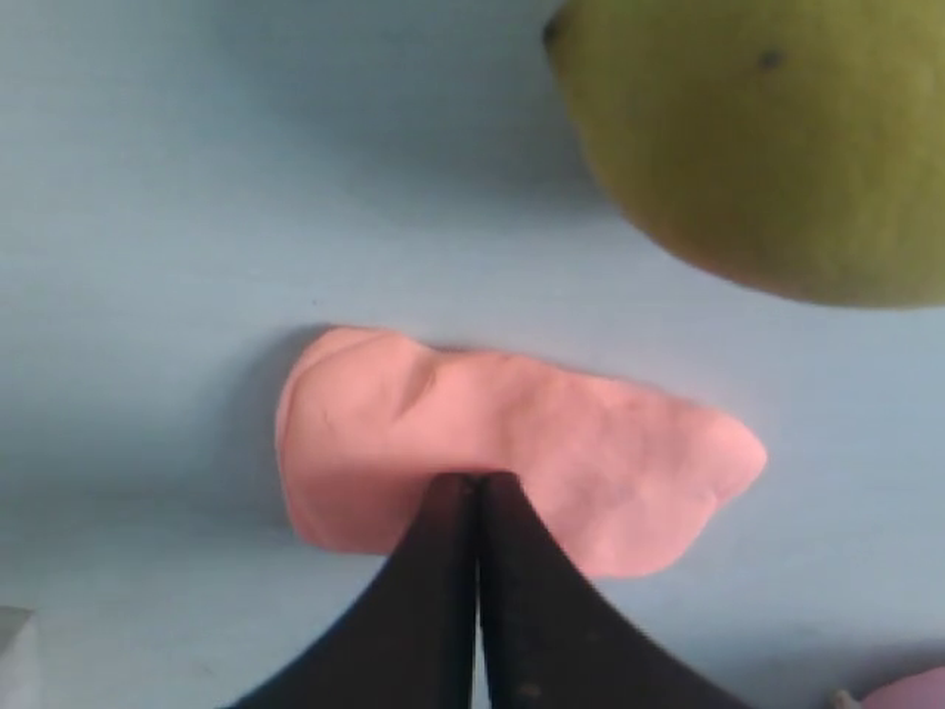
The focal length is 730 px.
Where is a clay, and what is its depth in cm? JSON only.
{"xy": [628, 466], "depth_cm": 12.2}
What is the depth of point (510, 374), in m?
0.12
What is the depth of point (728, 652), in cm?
14.3
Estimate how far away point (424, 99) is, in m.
0.11
